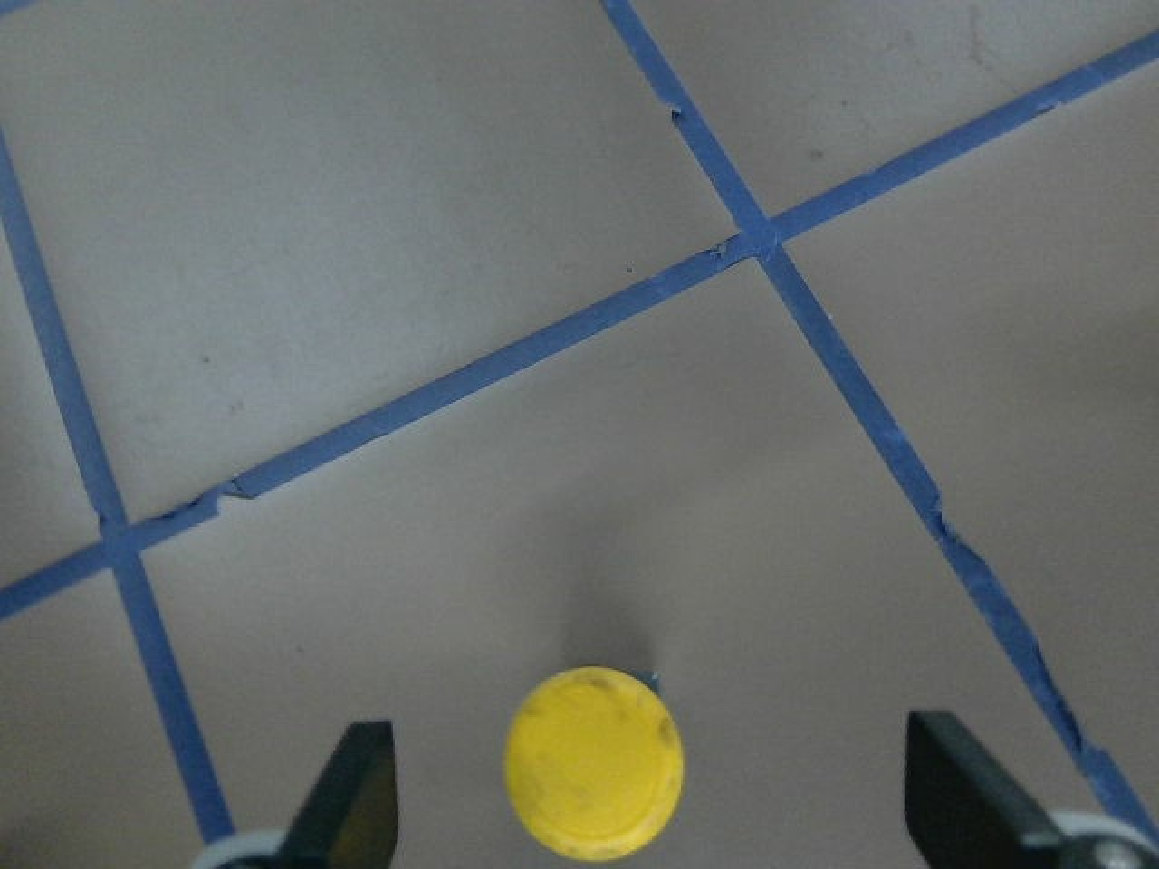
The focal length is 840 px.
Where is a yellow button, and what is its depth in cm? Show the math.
Position in the image: (593, 764)
Opposite edges: (506, 764), (681, 764)
Size in the image = 681 - 506 = 175 px
Physical size ≈ 3.8 cm
Depth = focal length * physical size / size in the image = 840 * 3.8 / 175 = 18.2 cm
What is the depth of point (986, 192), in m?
0.290
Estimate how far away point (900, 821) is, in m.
0.242
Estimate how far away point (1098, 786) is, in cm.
23.9
